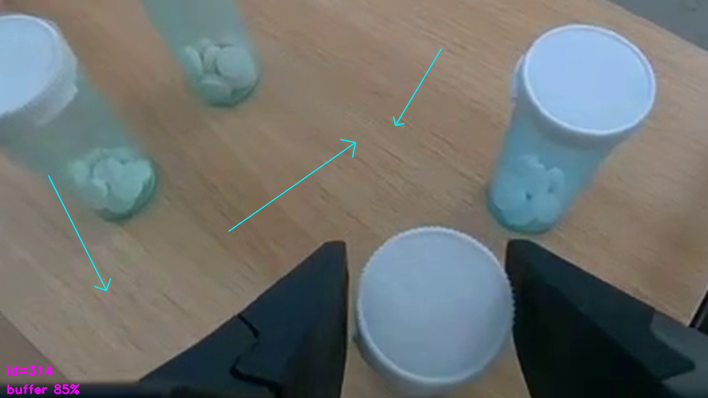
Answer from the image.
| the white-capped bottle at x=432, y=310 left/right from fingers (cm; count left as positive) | 0.2 |
